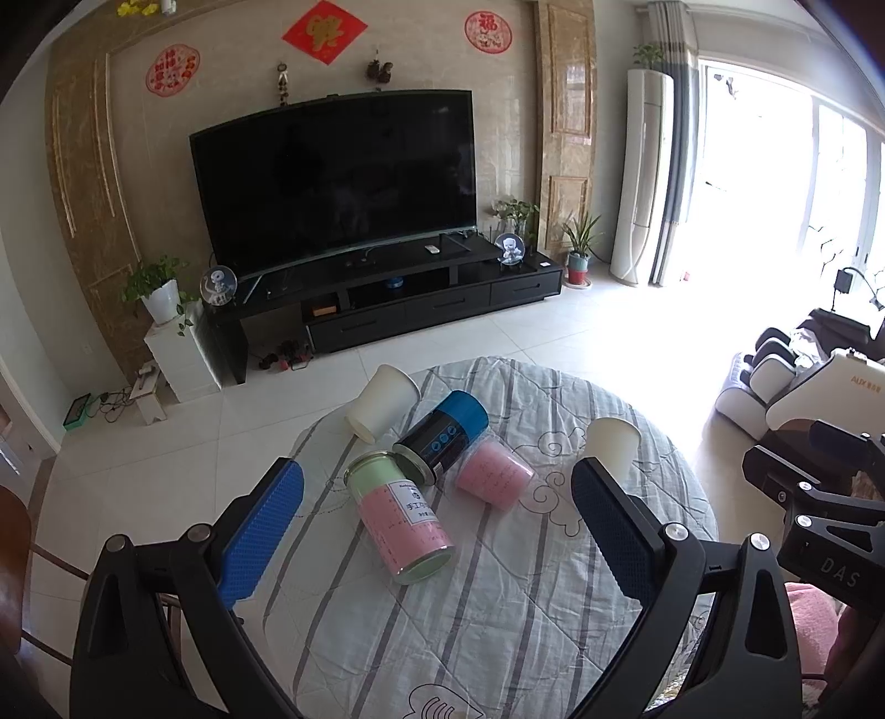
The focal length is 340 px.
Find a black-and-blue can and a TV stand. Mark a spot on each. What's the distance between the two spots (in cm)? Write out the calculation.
Black-and-blue can: at (441, 438), depth ≈ 37.2 cm
TV stand: at (456, 283), depth ≈ 183.0 cm
Difference in the image plane ≈ 53.4 cm
Depth difference = 183.0 - 37.2 = 145.8 cm
Total distance = √(difference in the image plane² + depth difference²) = √(53.4² + 145.8²) = 155.3 cm
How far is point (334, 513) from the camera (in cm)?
35.7
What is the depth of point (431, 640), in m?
0.243
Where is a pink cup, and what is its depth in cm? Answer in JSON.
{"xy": [493, 475], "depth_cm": 33.8}
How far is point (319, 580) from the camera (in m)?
0.291
